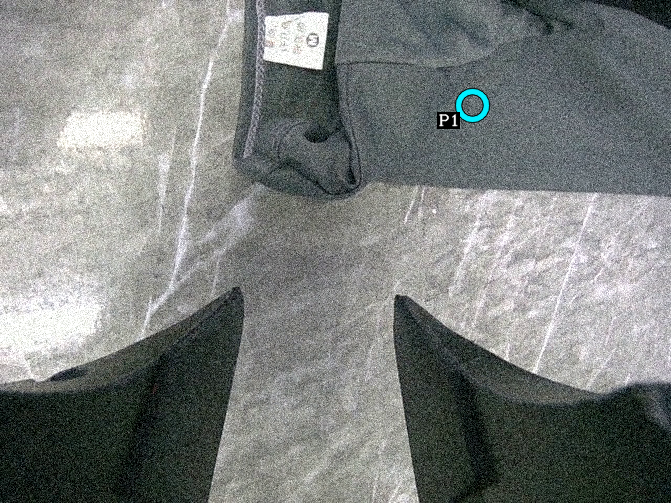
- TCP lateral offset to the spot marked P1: right: 0.091 m
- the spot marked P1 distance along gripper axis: 0.155 m
